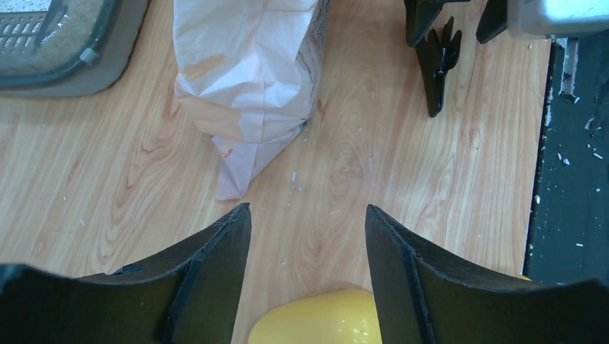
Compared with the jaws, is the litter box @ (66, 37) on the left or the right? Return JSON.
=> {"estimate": "left"}
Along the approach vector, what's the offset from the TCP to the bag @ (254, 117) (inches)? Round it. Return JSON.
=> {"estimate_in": 3}
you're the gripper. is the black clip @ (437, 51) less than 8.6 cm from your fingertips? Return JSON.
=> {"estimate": false}
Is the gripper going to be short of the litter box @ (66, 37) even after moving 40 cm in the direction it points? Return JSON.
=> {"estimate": false}
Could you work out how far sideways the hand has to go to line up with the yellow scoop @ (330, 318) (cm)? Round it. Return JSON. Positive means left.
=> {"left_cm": -2}
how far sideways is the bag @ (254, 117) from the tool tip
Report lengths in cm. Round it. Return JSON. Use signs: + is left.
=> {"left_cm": 4}
